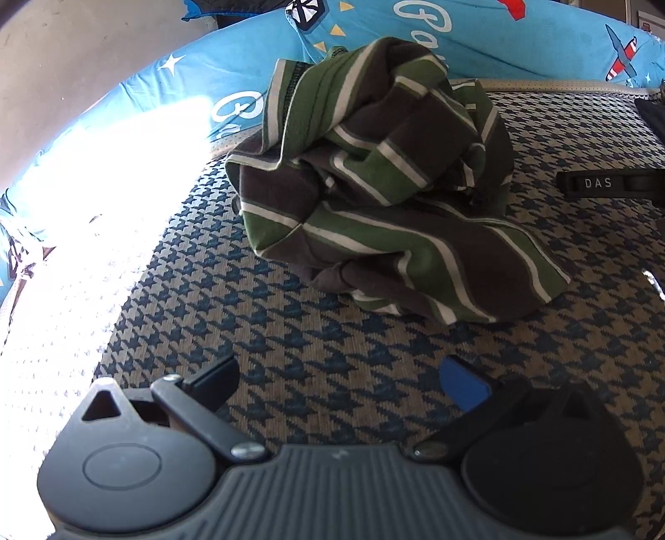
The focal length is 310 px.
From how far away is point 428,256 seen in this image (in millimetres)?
145

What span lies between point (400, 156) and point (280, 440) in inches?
6.00

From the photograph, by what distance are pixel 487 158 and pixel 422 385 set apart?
15.2cm

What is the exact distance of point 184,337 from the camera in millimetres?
196

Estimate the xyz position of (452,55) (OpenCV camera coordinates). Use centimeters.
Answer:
(16.2, -33.1, 33.1)

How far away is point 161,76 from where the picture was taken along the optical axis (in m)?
0.311

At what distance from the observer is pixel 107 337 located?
0.706ft

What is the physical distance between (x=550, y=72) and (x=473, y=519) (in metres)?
0.595

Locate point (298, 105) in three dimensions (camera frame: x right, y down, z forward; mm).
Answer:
(-22, -93, 139)

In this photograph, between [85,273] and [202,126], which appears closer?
[85,273]

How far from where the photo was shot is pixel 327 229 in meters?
0.164

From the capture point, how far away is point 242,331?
188mm

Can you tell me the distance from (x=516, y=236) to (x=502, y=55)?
1.294 feet

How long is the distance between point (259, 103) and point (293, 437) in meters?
0.399

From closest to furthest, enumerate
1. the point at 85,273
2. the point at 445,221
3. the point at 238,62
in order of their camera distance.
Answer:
the point at 445,221, the point at 85,273, the point at 238,62

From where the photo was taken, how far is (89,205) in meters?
0.390

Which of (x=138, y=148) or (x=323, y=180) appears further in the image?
(x=138, y=148)

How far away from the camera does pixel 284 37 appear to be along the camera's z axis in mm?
307

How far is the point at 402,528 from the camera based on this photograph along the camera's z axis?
38 mm

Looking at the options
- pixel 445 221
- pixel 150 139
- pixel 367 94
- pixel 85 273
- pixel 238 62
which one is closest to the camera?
pixel 367 94

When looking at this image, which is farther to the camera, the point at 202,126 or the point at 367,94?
the point at 202,126

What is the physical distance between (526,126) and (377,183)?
253 mm

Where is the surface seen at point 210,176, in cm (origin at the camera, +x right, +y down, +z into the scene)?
(-15.5, -13.1, 33.1)
